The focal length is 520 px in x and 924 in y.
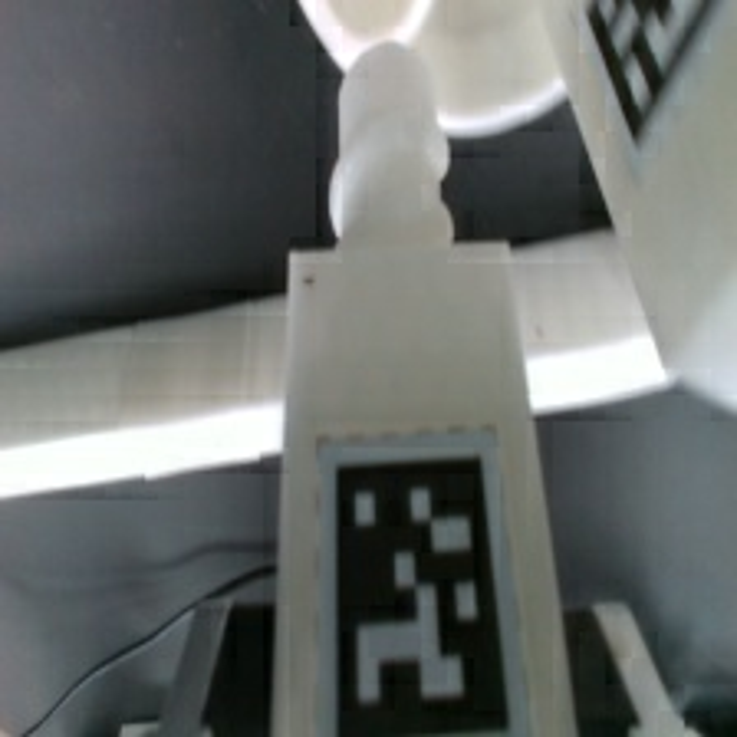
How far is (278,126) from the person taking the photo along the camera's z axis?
0.180m

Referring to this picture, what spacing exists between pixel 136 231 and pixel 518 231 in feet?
0.485

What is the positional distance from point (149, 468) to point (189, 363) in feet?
0.103

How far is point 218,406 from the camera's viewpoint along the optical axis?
204 millimetres

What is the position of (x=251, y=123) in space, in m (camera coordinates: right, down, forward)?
(-0.042, -0.046, 0.179)

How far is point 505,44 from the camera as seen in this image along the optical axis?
146 millimetres

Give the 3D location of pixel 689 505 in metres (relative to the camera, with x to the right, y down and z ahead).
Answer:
(0.185, 0.047, 0.306)

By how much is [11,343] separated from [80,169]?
0.078 metres

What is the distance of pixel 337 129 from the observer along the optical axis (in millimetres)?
180

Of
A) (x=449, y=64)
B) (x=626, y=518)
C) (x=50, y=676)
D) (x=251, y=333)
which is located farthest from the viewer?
(x=50, y=676)

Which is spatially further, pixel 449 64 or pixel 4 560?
pixel 4 560

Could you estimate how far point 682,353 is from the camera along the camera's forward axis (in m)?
0.088

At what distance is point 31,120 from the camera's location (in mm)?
177

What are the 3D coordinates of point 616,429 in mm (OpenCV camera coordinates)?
(125, 19, 268)

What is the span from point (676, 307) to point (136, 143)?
0.551 ft

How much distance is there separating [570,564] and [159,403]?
0.260 m

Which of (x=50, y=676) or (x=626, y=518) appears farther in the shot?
(x=50, y=676)

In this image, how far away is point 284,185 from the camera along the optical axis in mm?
192

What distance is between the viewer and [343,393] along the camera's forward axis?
0.248 ft

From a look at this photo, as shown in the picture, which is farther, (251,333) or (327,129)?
(251,333)

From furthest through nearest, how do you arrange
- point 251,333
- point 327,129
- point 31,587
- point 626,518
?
1. point 31,587
2. point 626,518
3. point 251,333
4. point 327,129

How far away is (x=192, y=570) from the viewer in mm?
339

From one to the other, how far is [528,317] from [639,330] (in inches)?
1.50
